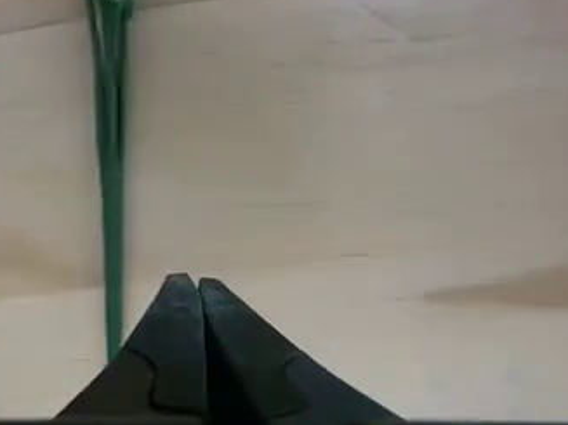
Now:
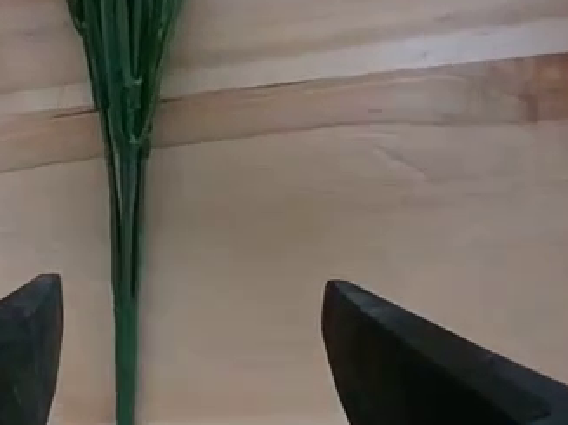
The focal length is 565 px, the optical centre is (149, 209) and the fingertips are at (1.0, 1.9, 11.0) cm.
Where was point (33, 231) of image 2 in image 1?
[13, 102]
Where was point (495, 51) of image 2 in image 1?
out of view
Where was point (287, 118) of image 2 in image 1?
out of view
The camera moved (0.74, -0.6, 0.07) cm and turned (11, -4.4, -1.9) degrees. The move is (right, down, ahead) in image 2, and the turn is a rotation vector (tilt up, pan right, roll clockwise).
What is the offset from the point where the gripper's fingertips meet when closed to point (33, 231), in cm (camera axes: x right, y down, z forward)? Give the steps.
Same point in image 1: (13, 102)
Lens distortion: small
With the camera's turn undone = (13, 102) rotated by (-11, 4.4, 1.9) degrees = (62, 209)
Shift in x = 62 - 33 = 29 px
Pixels from centre = 62 - 149 = -87 px
Depth = (focal length * move right - pixels from centre * move ahead) / shift = (565 * 0.74 - (-87) * 0.07) / 29 = (418.1 - (-6.09)) / 29 = 424.19 / 29 = 14.6 cm
Right of the camera = (x - centre x) * depth / focal length = (33 - 149) * 14.6 / 565 = -3.0 cm
Down from the camera = (y - centre y) * depth / focal length = (231 - 209) * 14.6 / 565 = 0.6 cm
Offset = (right, down, depth) - fingertips = (-3.0, 0.6, 14.6) - (1.0, 1.9, 11.0) = (-4.0, -1.3, 3.6) cm
Would the fingertips close on that exact spot? no
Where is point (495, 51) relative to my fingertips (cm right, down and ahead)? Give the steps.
Same point in image 1: out of view, so can't triangulate
Depth ~ 13.0 cm
Right of the camera ~ 8.1 cm
Down from the camera ~ -3.7 cm
Offset = (right, down, depth) - fingertips = (8.1, -3.7, 13.0) - (1.0, 1.9, 11.0) = (7.1, -5.6, 2.0) cm
Would the fingertips close on that exact spot? no
